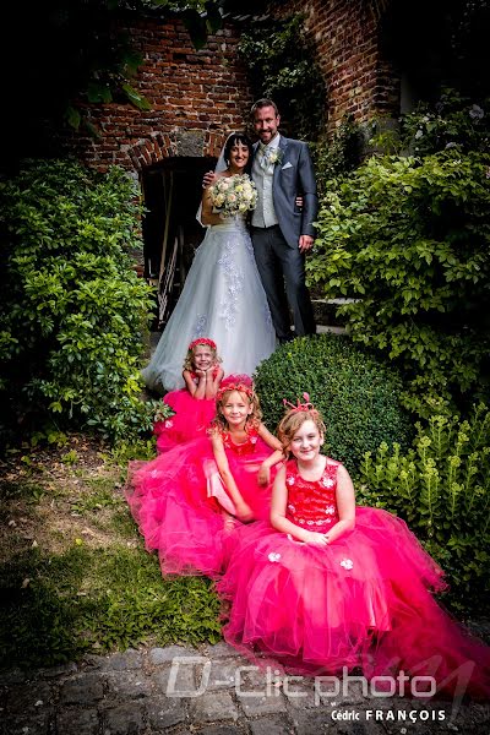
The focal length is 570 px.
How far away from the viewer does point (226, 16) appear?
780 cm

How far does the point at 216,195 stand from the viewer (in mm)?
5801

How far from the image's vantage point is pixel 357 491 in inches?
147

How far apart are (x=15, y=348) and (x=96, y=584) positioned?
6.67 ft

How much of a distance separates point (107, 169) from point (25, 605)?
19.3ft

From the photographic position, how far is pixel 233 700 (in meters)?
2.31

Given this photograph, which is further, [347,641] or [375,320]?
[375,320]

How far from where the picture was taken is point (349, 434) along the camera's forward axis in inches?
156

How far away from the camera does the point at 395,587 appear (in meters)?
2.76

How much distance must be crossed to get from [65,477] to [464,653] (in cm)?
295

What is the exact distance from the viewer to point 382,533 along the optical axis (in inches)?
117

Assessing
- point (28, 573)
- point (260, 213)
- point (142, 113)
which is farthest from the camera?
point (142, 113)

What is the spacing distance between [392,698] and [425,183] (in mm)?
3376

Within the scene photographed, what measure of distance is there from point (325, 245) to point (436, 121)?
158cm

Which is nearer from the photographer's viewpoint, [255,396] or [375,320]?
[255,396]

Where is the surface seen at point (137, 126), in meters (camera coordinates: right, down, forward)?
(-1.38, -3.10, 7.40)

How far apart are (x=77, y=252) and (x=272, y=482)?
2408 mm

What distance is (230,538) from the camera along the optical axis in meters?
3.23

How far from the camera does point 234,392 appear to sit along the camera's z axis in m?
3.84

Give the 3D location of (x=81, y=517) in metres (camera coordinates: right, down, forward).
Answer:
(-1.07, 0.98, 3.76)

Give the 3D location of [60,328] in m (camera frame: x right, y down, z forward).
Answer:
(-1.39, -0.29, 4.33)

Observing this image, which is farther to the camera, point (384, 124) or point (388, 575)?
point (384, 124)

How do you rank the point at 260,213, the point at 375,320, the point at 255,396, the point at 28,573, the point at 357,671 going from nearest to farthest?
the point at 357,671, the point at 28,573, the point at 255,396, the point at 375,320, the point at 260,213
